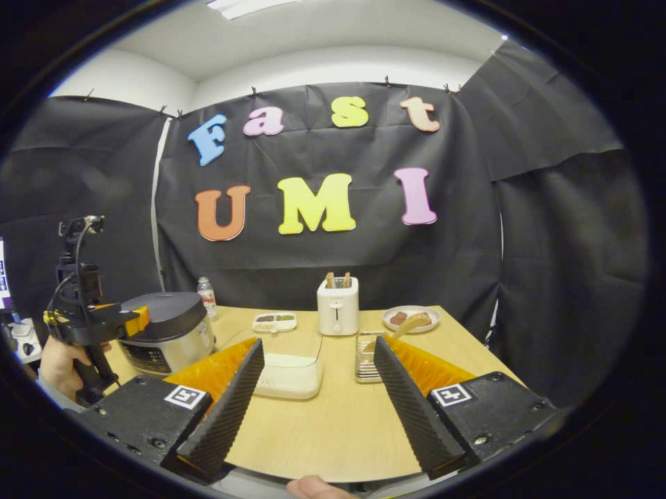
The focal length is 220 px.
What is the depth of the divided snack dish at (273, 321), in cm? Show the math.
True size ≈ 16.3 cm
Edge pixels: (252, 324), (297, 321)
Apparent size = sqrt((297 - 252)^2 + (324 - 321)^2) = 45 px
Distance = focal length * true size / apparent size = 220 * 16.3 / 45 = 79.7 cm
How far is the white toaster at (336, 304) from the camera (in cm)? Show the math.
True size ≈ 12.8 cm
Edge pixels: (317, 304), (359, 304)
Apparent size = 359 - 317 = 42 px
Distance = focal length * true size / apparent size = 220 * 12.8 / 42 = 67.0 cm
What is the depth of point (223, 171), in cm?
106.0
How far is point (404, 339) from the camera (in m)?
0.589
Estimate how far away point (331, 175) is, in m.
1.014
